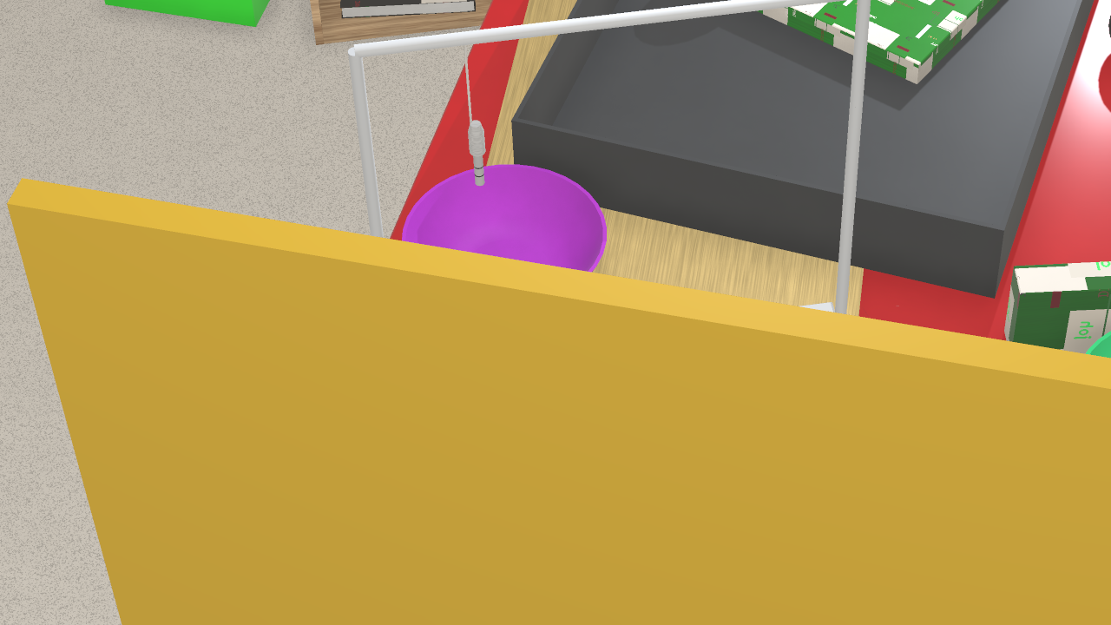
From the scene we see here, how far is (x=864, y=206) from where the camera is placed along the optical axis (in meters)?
1.906

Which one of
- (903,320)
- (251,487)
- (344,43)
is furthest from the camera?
(344,43)

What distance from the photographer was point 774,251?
1.970 m

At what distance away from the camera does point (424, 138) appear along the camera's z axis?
3.411m

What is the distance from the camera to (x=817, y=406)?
4.097 feet

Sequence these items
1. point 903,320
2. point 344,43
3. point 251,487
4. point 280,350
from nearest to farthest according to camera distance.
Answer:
1. point 280,350
2. point 251,487
3. point 903,320
4. point 344,43

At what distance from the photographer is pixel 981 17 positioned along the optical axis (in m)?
2.148

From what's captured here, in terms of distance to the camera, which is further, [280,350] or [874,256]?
[874,256]

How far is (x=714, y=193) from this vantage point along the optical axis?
6.407 ft

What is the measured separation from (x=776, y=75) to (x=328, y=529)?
814 mm

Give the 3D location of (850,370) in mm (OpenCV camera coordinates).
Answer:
(146, 29, 1223)

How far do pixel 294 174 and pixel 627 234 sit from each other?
1447mm

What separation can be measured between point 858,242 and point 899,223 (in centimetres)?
4.3

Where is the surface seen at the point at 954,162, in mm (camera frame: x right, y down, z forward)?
(328, -123, 2029)

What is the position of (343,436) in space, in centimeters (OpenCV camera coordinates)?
(-11.8, 6.9, 136.8)

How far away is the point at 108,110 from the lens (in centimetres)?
347.2

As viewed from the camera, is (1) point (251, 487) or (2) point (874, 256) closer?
(1) point (251, 487)

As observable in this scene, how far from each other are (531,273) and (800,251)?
74.5cm

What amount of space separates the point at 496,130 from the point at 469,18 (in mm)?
1513

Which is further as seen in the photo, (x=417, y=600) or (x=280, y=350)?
(x=417, y=600)

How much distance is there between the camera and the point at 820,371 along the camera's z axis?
1229mm

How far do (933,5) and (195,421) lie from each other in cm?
96.3

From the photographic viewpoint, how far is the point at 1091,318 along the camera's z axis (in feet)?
6.083
